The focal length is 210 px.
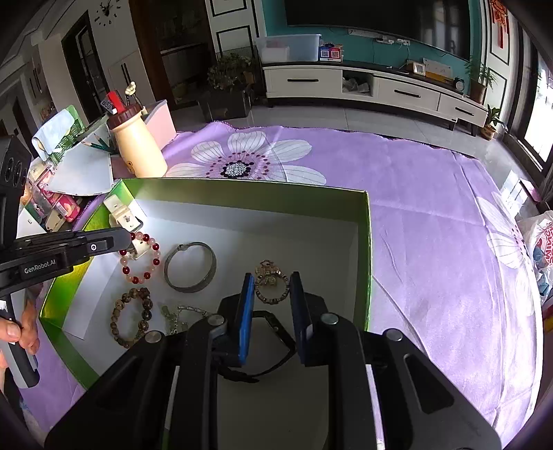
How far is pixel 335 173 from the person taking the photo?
0.280 meters

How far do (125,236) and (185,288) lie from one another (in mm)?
76

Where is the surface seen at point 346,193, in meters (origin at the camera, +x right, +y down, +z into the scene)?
(0.055, -0.024, 0.153)

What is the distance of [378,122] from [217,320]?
1668 mm

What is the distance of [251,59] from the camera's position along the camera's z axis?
138.0cm

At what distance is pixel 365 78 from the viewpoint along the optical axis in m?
1.263

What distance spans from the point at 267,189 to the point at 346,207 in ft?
0.216

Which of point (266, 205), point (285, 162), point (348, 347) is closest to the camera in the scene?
point (348, 347)

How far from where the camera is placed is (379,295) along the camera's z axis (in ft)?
0.549

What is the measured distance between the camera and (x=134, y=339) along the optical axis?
0.154 meters

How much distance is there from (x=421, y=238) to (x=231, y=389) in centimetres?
24.0

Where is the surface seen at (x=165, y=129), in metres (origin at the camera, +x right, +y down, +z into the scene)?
(-0.237, -0.210, 0.392)

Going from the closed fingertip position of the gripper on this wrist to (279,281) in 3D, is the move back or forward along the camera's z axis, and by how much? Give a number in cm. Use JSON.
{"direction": "forward", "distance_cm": 5.7}

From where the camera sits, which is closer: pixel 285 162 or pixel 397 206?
pixel 397 206

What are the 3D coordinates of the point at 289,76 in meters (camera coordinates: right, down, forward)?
(0.123, -1.118, 1.324)

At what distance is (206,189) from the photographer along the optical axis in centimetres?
19.1

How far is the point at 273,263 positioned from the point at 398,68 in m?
1.997

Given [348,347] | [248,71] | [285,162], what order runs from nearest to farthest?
1. [348,347]
2. [285,162]
3. [248,71]

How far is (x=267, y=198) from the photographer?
0.589 feet

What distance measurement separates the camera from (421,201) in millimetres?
230

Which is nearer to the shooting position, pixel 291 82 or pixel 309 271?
pixel 309 271

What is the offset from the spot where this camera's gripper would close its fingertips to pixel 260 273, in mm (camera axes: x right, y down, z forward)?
(-13, 8, 61)

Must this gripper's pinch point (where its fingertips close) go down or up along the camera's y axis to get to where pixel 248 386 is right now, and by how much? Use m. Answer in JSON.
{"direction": "down", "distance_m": 0.089}

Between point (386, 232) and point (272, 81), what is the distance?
162.3 cm

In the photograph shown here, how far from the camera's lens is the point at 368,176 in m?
0.270

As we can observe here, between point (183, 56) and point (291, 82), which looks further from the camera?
point (183, 56)

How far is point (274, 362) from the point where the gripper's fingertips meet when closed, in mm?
72
